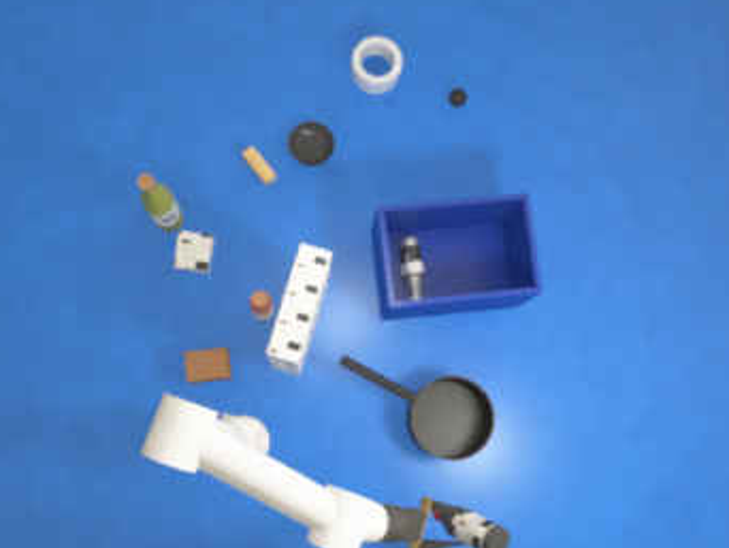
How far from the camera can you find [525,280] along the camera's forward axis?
1.509 metres

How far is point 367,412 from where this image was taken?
153.5 cm

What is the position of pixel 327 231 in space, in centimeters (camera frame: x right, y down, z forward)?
(-8.1, -9.1, 161.3)

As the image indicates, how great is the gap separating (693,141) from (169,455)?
1.371 metres

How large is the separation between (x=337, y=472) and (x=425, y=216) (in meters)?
0.556

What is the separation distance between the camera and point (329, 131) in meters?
1.640

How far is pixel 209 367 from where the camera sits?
4.821ft

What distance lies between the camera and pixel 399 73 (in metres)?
1.689

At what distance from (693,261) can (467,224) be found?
51.2 centimetres

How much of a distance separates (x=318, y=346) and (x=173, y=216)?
1.310 feet

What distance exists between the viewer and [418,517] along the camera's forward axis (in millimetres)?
1187

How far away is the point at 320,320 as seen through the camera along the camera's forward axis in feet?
5.150

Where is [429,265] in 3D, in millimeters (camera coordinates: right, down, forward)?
(140, -17, 1611)

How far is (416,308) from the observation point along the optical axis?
4.785 feet

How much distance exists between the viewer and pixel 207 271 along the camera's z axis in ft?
5.094

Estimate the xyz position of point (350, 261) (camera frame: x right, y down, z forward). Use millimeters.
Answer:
(-30, -26, 1603)
